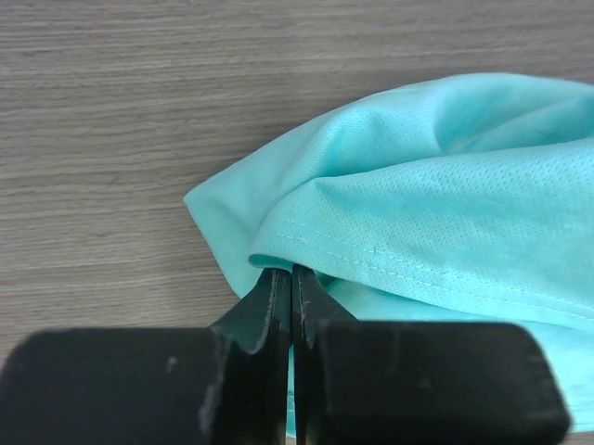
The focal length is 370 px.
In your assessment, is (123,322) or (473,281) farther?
(123,322)

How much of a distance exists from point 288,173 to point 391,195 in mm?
42

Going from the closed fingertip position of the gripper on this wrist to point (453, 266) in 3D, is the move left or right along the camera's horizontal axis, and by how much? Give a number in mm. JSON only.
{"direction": "right", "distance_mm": 62}

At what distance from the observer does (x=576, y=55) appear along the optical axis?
0.195m

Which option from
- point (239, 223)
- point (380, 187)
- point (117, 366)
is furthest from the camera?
point (239, 223)

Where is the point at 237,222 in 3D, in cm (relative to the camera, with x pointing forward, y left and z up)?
(16.4, 2.7, 0.1)

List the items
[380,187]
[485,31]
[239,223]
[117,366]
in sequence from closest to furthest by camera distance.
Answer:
[117,366] < [380,187] < [239,223] < [485,31]

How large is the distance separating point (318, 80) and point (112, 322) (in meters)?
0.160

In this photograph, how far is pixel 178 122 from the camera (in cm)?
17.9

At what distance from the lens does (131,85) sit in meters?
0.175

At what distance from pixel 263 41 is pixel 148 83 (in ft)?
0.196

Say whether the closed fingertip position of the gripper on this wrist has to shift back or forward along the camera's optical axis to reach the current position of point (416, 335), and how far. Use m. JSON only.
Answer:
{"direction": "back", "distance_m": 0.115}

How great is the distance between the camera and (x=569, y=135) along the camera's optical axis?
152mm

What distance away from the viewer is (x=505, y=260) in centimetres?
13.8

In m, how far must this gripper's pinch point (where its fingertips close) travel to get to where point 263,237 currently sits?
0.023

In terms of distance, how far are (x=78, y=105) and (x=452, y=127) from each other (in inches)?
6.90

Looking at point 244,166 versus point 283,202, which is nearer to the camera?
point 283,202

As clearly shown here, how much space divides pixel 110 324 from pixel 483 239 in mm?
175

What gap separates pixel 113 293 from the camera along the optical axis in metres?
0.181

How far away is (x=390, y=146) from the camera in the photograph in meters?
0.152

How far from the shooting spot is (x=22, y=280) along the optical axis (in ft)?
0.579

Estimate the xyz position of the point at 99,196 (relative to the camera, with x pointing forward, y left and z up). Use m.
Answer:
(0.177, 0.097, 0.014)

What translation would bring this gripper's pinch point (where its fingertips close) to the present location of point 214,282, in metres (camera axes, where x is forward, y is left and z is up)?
(0.036, 0.039, -0.011)

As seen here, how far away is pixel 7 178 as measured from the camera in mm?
173

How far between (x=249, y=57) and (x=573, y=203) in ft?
0.499

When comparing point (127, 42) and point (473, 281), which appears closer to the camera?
point (473, 281)

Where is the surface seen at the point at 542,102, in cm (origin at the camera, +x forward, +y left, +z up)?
(16.1, -10.9, 5.5)
